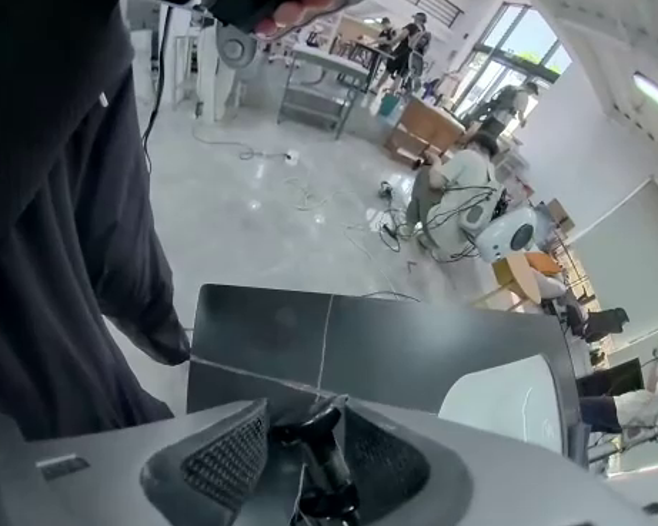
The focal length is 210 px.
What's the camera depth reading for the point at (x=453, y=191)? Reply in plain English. Depth: 115.2 cm.
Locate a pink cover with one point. I can't answer that: there isn't a pink cover in the photo.
